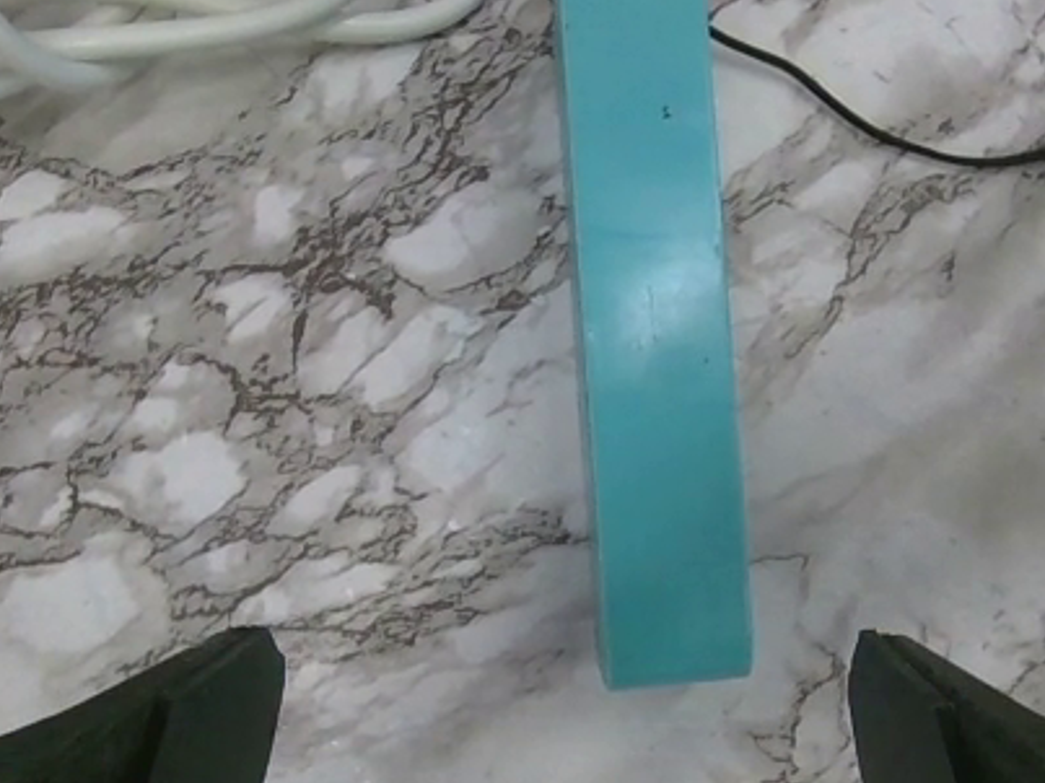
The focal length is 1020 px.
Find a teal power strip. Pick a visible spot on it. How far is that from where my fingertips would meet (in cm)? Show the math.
Where the fingertips would meet: pixel (561, 660), depth ~ 14.9 cm
Teal power strip: pixel (636, 53), depth ~ 20.9 cm
Ahead = object depth - fingertip depth = 20.9 - 14.9 = 6.0 cm
Right of the fingertips ~ 1.3 cm
Down from the fingertips ~ -11.7 cm
Straight-line distance = sqrt(ahead**2 + right**2 + down**2) = sqrt(6.0**2 + 1.3**2 + (-11.7)**2) = 13.2 cm
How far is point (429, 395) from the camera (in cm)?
25.6
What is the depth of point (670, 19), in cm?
20.9
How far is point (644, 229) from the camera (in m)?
0.21
